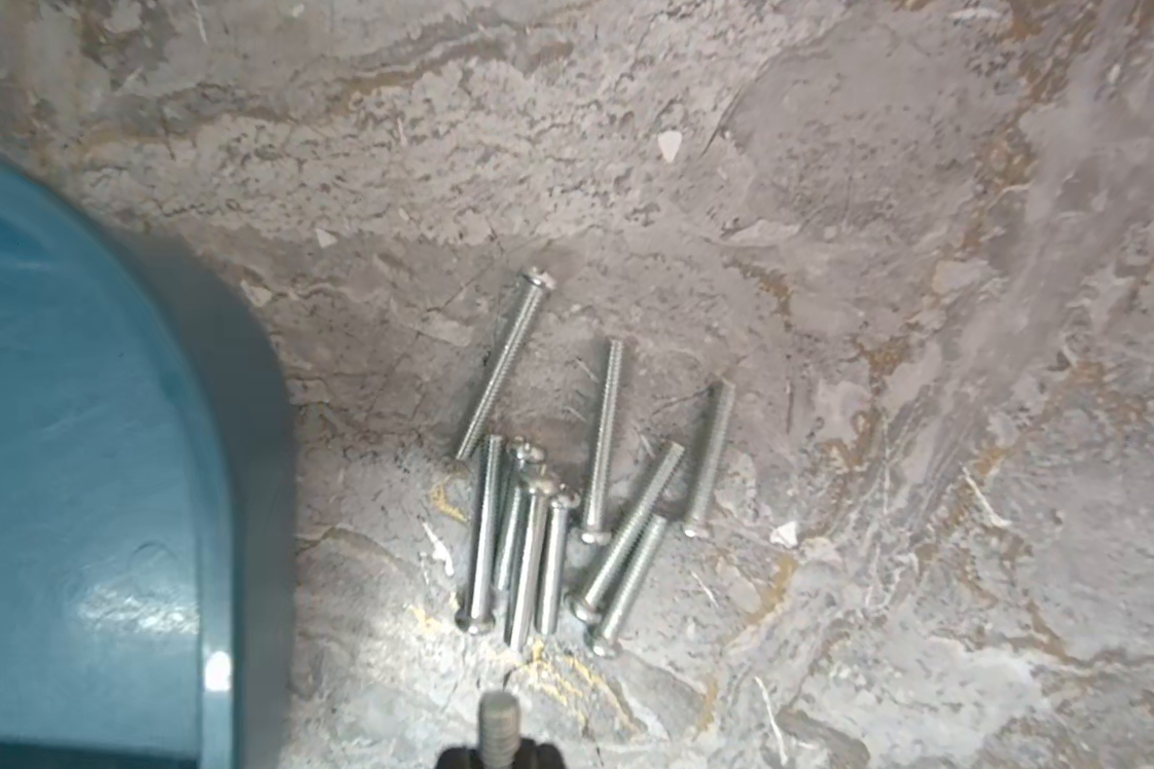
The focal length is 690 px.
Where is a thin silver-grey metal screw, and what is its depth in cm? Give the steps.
Position in the image: (540, 286)
Opposite edges: (455, 450), (542, 271)
Size in the image = sqrt((542 - 455)^2 + (450 - 271)^2) = 199 px
Actual size: about 4.2 cm
Depth = focal length * actual size / size in the image = 690 * 4.2 / 199 = 14.6 cm
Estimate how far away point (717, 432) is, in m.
0.152
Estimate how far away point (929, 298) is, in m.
0.152
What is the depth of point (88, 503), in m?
0.160
